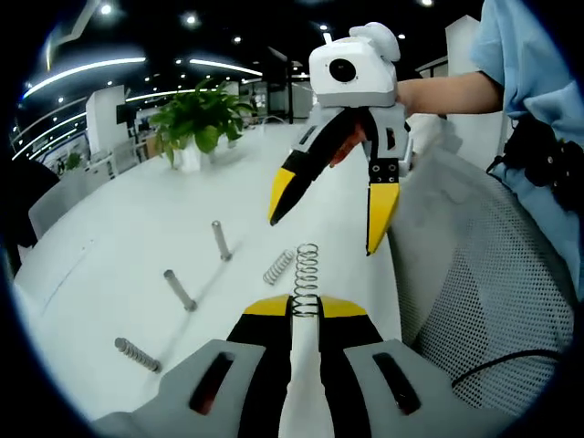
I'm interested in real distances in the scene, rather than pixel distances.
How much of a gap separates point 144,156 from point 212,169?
12.790 ft

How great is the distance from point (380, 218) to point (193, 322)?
20.6cm

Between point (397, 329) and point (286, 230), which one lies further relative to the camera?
point (286, 230)

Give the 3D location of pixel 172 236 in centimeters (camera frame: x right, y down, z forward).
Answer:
(-22.3, 4.1, 28.2)

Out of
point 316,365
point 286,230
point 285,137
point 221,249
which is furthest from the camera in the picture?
point 285,137

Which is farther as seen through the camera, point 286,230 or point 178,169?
point 178,169

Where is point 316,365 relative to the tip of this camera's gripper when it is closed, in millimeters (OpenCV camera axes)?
(10, 75, 14)

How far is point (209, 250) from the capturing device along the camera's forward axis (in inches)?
10.20

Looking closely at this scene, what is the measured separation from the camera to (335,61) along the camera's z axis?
0.378ft

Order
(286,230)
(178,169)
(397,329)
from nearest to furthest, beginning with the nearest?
(397,329), (286,230), (178,169)

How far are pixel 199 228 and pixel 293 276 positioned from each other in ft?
0.632

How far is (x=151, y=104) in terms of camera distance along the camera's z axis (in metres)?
3.651

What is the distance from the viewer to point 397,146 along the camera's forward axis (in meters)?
0.130

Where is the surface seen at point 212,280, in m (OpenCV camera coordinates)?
(-0.109, 0.084, 0.212)

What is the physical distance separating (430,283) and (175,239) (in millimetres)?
381

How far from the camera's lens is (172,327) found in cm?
14.8

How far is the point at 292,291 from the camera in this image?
0.668 ft

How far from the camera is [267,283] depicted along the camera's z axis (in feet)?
0.698

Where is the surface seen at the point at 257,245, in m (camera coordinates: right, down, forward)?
(-0.061, 0.046, 0.272)

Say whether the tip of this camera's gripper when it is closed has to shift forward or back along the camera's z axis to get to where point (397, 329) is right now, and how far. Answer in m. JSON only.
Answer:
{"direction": "forward", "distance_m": 0.035}

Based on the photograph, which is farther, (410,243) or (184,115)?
(184,115)

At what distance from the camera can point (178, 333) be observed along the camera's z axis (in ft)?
0.471

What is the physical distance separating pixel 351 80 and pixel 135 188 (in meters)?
0.723

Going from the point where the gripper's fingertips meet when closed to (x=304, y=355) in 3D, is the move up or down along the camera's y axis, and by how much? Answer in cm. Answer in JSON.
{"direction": "down", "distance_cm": 6.9}

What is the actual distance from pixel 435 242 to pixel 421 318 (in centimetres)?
9.9

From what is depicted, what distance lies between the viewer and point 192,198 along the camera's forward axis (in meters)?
0.405

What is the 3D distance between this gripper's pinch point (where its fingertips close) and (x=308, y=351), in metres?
0.072
